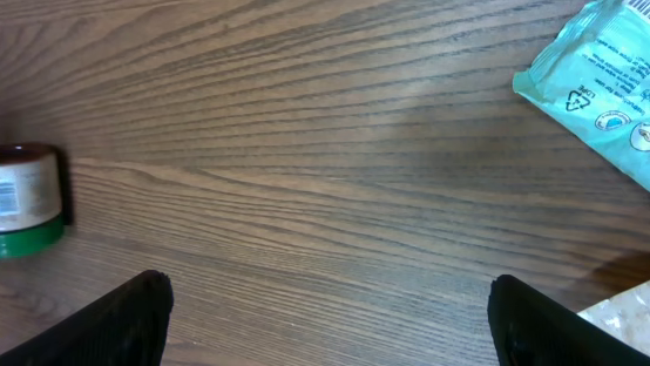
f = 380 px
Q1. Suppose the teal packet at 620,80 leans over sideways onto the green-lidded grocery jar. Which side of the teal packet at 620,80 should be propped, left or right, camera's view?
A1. left

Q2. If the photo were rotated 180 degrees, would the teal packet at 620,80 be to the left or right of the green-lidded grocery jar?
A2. left

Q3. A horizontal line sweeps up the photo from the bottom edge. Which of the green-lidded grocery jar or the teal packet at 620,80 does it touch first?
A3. the green-lidded grocery jar

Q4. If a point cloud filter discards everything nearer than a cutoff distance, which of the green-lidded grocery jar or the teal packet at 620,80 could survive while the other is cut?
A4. the green-lidded grocery jar

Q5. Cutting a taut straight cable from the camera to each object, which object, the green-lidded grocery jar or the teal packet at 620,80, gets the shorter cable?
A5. the teal packet

